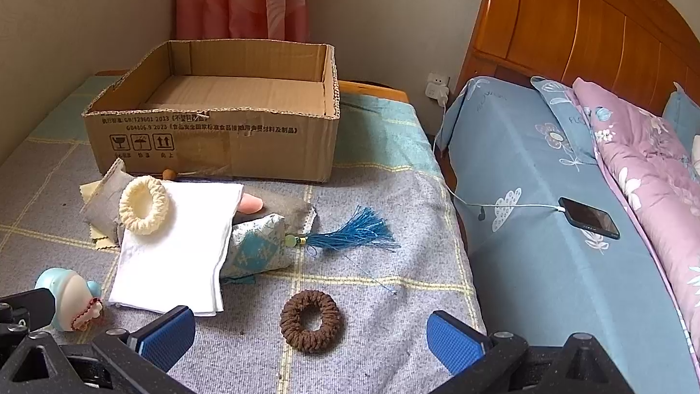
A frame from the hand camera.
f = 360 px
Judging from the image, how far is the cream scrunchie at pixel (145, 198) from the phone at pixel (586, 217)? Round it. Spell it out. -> twenty-nine inches
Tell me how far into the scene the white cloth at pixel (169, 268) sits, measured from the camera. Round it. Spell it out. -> ten inches
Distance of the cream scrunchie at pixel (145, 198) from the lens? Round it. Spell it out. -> ten inches
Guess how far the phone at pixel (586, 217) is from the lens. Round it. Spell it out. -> twenty-two inches
